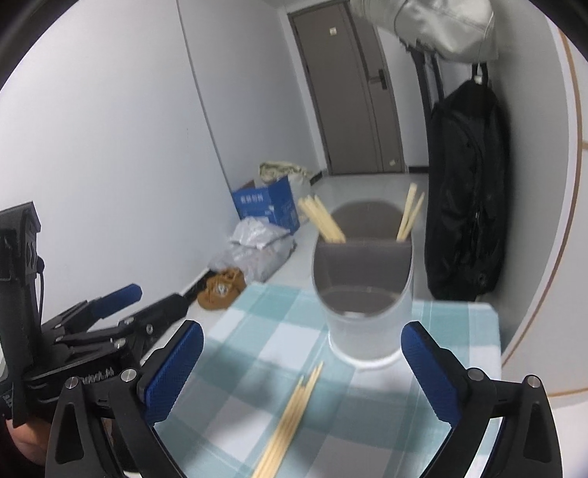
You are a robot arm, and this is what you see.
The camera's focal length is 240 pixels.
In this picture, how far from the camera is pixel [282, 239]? Roughly 1.34 meters.
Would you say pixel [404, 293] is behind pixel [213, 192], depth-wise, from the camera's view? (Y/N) N.
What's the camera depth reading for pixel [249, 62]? Roughly 1.50 meters.
